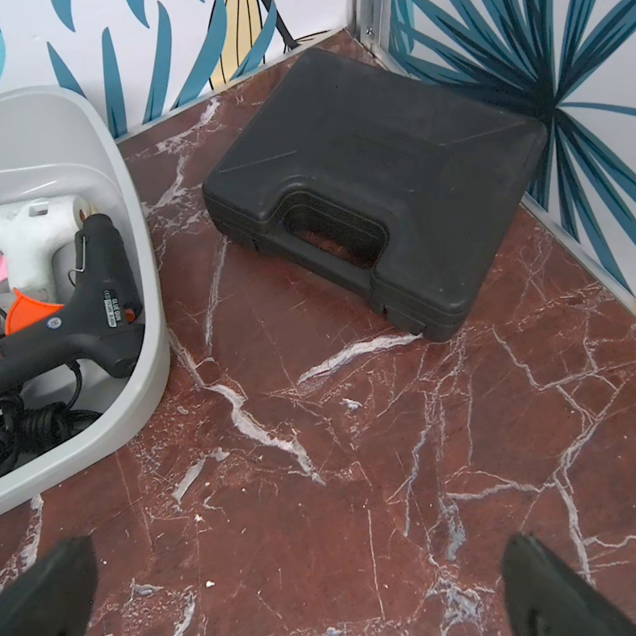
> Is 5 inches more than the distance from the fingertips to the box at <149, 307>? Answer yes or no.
No
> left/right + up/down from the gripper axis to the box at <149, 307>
Left: 3.8 inches, then down: 1.4 inches
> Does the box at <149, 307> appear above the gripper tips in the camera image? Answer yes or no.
Yes
